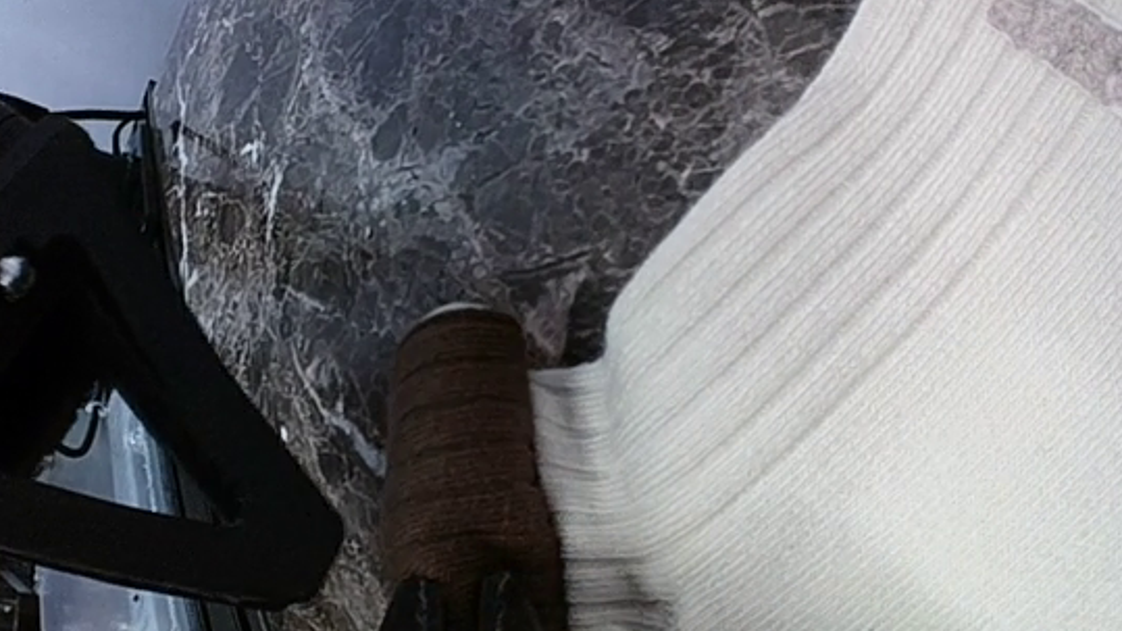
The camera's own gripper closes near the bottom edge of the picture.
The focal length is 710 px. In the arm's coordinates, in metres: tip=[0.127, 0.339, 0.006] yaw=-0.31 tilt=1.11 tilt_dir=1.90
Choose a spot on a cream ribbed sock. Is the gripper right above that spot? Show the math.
Cream ribbed sock: pixel (844, 459)
Where the gripper would land: (541, 597)
Error right in the image ≈ 0.052 m
Error up in the image ≈ 0.019 m
Image right, in the arm's axes = (cos(yaw), sin(yaw)) = (cos(-0.31), sin(-0.31)) = (0.952, -0.305)
Image up, in the arm's axes = (-sin(yaw), cos(yaw)) = (0.305, 0.952)
Move = error right × image right + error up × image up = 0.052 × (0.952, -0.305) + 0.019 × (0.305, 0.952) = (0.055, 0.002) m
Goal = tip + move = (0.127, 0.339) + (0.055, 0.002) = (0.182, 0.341) m
Length of the move = √(0.055² + 0.002²) = 0.055 m
Lined up (within 0.02 m)? 0.055 ≥ 0.02, so no
